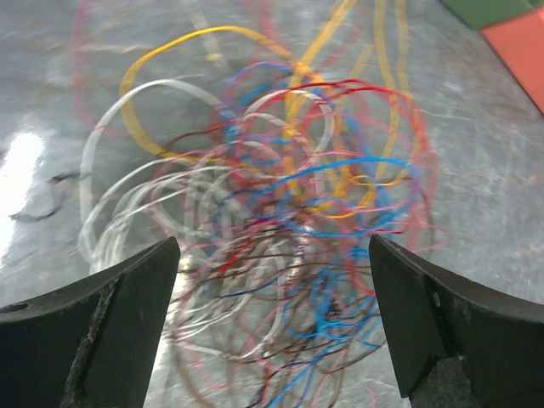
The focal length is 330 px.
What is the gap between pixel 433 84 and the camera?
34.3 centimetres

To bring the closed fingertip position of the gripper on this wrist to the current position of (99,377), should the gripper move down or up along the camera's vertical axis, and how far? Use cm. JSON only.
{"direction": "down", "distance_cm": 2.6}

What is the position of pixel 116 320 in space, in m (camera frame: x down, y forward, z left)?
(0.033, 0.093, 0.045)

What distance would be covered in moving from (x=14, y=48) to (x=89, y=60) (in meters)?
0.04

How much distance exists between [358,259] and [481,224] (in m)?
0.20

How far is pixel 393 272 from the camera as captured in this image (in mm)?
119

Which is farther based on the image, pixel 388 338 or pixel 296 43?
pixel 296 43

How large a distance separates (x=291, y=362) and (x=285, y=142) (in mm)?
195

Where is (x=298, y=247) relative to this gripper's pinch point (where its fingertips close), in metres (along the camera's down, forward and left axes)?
(0.018, 0.137, -0.020)

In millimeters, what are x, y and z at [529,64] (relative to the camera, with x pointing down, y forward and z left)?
(-160, 373, -286)

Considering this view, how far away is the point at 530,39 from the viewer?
343 mm

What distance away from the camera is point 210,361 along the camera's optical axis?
0.872ft

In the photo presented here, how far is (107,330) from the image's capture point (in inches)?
3.47

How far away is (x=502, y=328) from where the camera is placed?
0.06 m

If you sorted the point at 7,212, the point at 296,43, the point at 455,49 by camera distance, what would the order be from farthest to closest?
the point at 455,49 → the point at 296,43 → the point at 7,212

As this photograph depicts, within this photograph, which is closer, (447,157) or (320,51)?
(320,51)

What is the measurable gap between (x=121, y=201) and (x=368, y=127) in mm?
221

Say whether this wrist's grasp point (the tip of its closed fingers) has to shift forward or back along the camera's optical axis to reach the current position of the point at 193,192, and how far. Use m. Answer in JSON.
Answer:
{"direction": "forward", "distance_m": 0.092}

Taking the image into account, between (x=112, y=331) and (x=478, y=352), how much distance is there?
9.1 cm

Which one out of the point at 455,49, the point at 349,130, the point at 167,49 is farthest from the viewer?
the point at 455,49

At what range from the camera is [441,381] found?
0.09 meters

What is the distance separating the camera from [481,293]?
8.4cm

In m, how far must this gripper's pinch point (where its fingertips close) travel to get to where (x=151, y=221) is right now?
0.12

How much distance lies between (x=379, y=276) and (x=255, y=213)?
0.470ft

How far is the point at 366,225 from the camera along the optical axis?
1.061 feet

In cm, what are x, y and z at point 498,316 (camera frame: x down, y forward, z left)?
(2.2, 6.5, -4.4)

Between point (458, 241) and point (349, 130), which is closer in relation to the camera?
point (349, 130)
